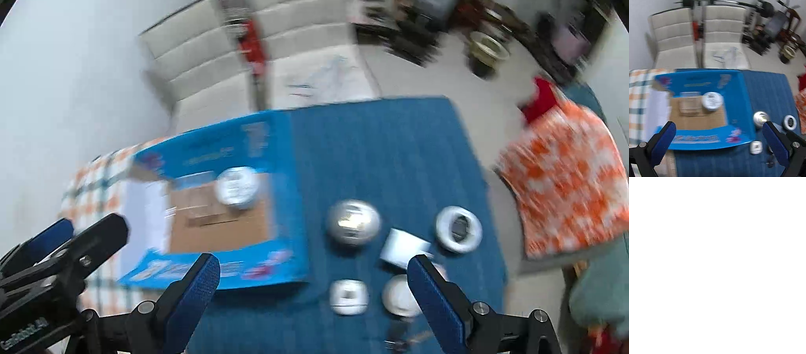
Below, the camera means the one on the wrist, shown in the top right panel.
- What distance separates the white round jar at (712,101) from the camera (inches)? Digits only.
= 15.6
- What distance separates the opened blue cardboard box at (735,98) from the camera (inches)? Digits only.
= 15.0
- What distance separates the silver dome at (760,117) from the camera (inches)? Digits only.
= 15.0
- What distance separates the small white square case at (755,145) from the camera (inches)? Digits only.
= 14.3
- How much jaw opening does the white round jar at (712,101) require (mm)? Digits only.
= 81
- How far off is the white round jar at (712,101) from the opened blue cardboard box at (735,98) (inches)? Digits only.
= 3.4
